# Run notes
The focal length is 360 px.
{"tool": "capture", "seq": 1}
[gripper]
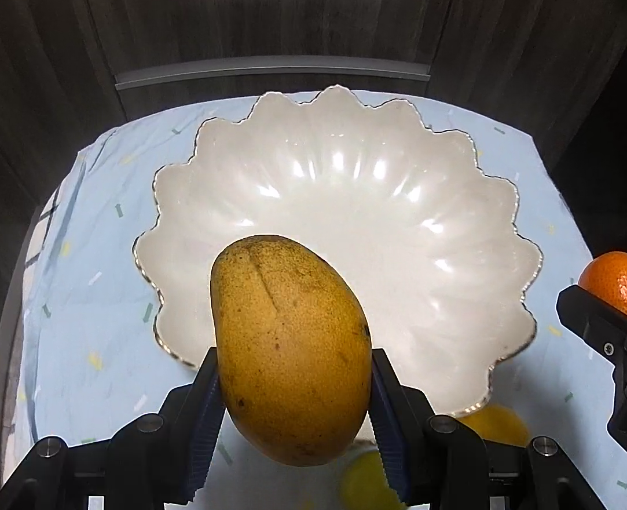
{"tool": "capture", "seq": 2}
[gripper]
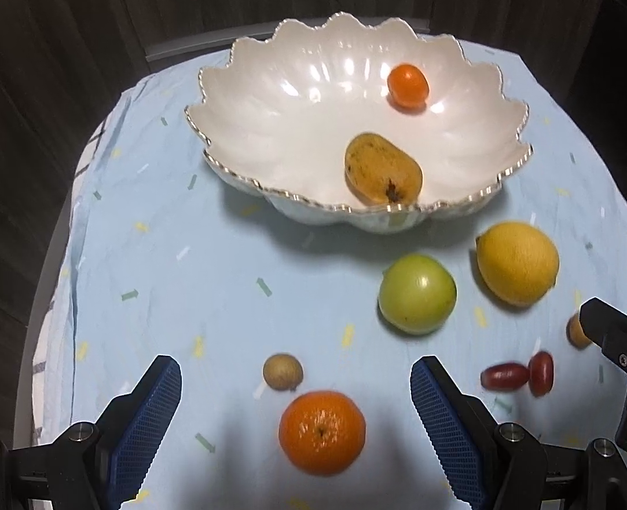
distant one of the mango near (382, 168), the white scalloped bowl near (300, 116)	The white scalloped bowl.
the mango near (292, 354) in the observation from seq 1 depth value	9 centimetres.
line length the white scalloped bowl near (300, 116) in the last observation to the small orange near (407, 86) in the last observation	11 centimetres.
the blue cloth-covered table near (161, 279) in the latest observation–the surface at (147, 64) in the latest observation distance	60 centimetres.
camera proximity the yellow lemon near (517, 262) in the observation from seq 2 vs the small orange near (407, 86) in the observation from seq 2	The yellow lemon.
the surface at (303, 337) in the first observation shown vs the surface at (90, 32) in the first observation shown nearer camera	The surface at (303, 337) in the first observation shown.
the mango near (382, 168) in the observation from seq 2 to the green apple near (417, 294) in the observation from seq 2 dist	10 centimetres.
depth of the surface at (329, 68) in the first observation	56 centimetres.
